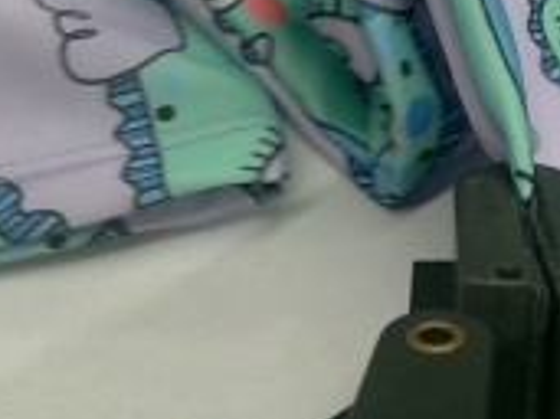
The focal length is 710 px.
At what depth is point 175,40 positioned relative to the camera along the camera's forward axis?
135mm

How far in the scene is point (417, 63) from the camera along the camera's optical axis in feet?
0.387

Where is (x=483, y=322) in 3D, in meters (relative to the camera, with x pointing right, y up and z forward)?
(0.020, -0.011, 0.070)

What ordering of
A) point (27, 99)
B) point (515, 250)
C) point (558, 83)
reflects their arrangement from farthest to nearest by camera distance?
point (27, 99), point (558, 83), point (515, 250)

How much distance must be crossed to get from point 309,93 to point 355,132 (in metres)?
0.011

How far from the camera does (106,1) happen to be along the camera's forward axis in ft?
0.445

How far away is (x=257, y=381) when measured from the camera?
113 mm

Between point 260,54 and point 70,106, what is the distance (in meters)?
0.033

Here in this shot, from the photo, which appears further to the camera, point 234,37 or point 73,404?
point 234,37

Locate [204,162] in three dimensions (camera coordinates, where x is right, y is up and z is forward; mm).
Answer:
(-12, 8, 122)

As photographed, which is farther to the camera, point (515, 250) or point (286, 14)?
point (286, 14)

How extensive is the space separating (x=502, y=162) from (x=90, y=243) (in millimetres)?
66

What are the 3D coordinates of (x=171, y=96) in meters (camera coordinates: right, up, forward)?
(-0.018, 0.020, 0.130)

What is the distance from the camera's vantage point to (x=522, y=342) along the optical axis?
74mm

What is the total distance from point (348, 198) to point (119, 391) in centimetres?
4.7

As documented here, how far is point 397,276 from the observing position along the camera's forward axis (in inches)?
4.72

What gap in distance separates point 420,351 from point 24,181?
0.079 metres

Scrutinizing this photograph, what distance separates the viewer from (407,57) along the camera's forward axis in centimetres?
11.9

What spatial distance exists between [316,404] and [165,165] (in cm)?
4.5

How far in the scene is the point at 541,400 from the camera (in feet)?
0.249

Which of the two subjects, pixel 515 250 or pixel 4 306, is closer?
pixel 515 250

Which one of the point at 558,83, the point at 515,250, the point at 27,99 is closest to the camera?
the point at 515,250

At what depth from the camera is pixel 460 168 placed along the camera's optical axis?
11.6 cm
